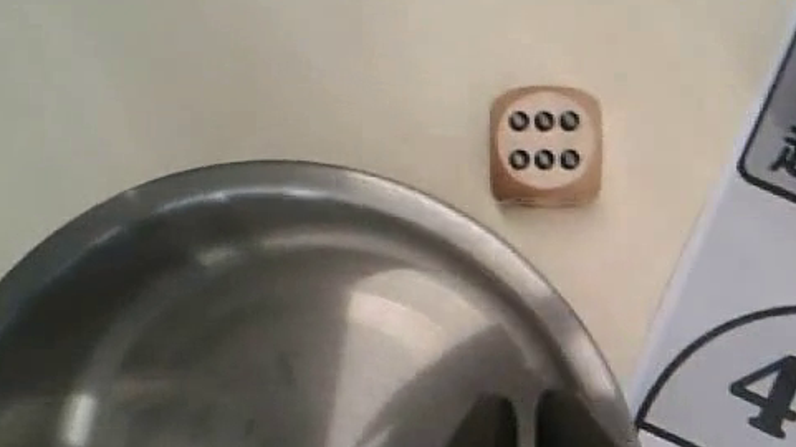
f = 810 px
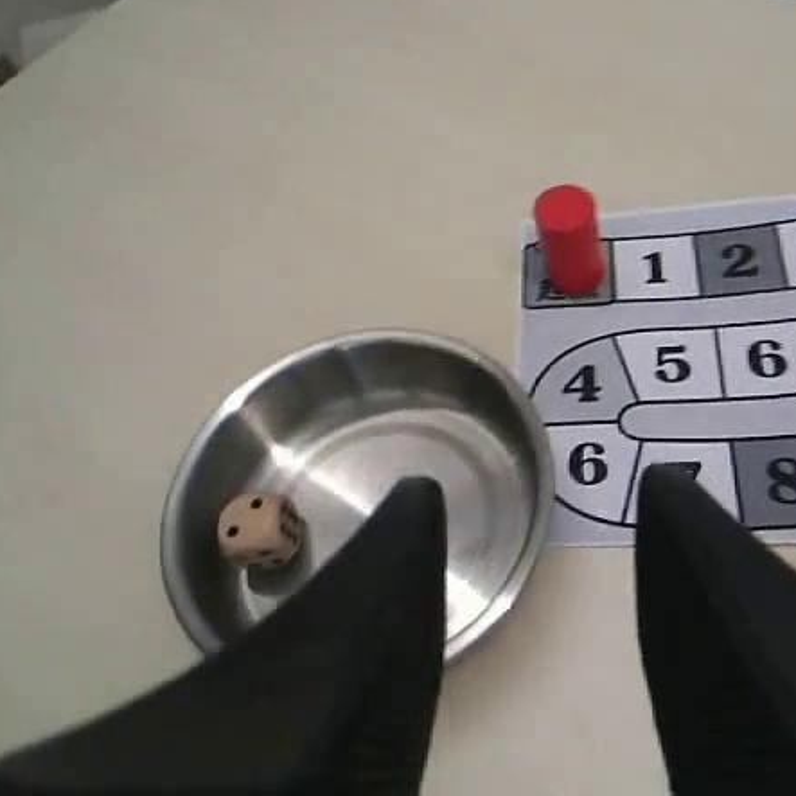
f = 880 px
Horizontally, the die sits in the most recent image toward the left.
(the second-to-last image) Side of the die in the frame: right.
